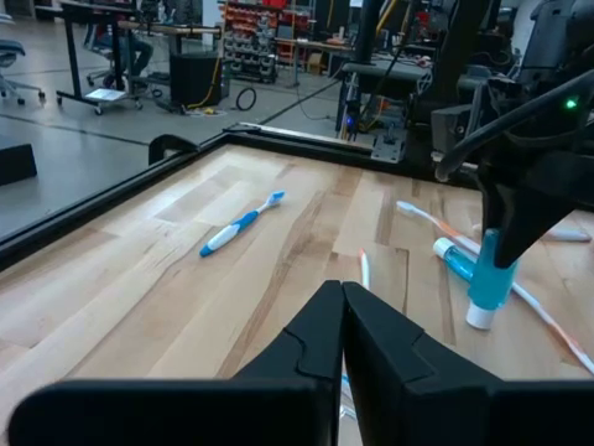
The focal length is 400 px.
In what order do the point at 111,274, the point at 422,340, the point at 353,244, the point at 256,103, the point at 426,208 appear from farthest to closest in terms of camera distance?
the point at 256,103 > the point at 426,208 > the point at 353,244 > the point at 111,274 > the point at 422,340

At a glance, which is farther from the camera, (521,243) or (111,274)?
(111,274)

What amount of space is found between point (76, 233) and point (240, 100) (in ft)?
10.285

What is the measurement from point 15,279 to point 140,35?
383.6cm

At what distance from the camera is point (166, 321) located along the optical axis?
27.3 cm

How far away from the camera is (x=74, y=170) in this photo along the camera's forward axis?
211.5cm

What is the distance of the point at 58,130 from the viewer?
2506 mm

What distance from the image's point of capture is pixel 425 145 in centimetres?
58.4

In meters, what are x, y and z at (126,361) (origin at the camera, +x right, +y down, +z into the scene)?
(-0.104, 0.084, 0.245)

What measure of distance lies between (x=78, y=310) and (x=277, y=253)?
0.155 m

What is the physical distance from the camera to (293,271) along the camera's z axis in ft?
1.077

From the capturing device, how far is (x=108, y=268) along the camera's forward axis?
312 mm

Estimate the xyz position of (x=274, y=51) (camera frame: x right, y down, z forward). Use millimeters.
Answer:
(-205, -1540, 3612)

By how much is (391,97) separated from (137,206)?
1.956ft

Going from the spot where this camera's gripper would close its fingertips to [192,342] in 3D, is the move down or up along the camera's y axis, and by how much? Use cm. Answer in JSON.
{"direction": "down", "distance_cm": 5.8}

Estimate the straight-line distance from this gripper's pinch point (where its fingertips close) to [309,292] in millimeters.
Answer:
201

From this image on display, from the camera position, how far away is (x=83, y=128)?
8.397 feet

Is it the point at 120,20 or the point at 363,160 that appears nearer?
the point at 363,160

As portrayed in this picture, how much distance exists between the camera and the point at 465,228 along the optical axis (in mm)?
408

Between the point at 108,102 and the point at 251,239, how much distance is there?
305.3cm

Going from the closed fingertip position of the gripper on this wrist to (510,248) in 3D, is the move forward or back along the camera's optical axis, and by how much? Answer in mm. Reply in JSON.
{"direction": "forward", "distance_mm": 146}

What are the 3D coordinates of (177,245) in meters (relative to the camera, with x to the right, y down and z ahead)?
(-0.102, 0.020, 0.343)

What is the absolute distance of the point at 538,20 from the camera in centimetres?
27.0

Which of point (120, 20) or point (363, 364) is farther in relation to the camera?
point (120, 20)

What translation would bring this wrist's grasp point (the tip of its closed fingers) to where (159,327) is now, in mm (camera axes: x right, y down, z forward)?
(-104, 50, 159)

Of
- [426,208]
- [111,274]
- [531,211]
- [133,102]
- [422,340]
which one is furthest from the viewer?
[133,102]

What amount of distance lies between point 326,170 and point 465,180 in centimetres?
17.8
